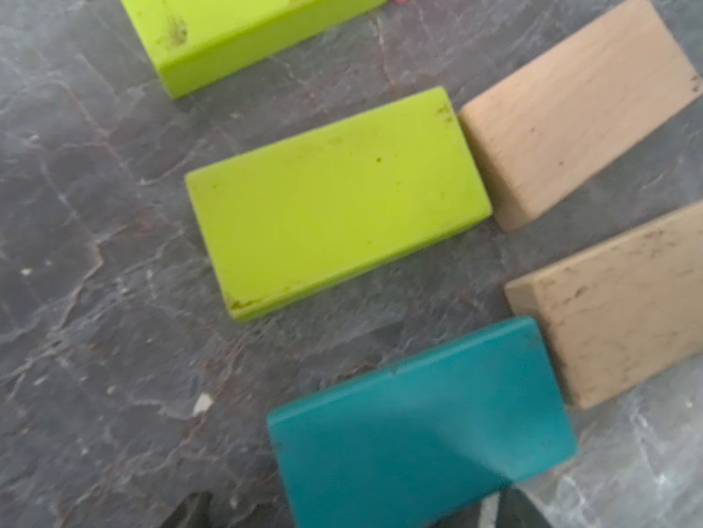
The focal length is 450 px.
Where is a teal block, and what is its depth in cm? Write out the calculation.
Location: (417, 438)
Endpoints: (287, 495), (559, 390)
Span in pixels = sqrt((559 - 287)^2 + (495 - 390)^2) = 292 px
Real span ≈ 6.1 cm
Depth = focal length * real span / span in pixels = 450 * 6.1 / 292 = 9.4 cm
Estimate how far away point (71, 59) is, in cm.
10.5
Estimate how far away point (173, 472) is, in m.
0.10
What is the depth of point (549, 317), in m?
0.10
